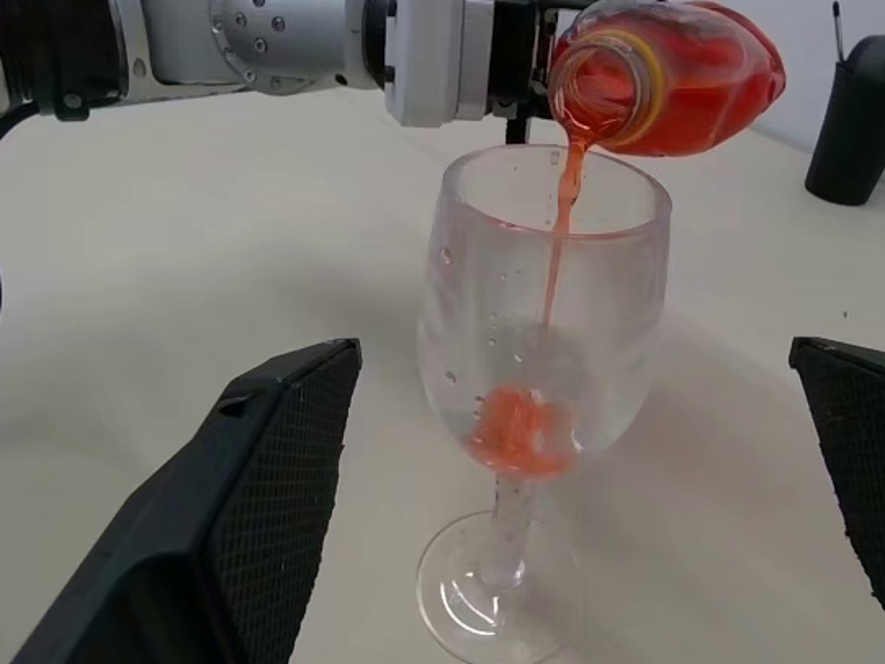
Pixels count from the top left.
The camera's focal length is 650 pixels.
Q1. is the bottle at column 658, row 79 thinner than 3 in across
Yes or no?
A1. Yes

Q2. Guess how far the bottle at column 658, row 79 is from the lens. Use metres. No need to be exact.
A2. Roughly 0.18 m from the viewpoint.

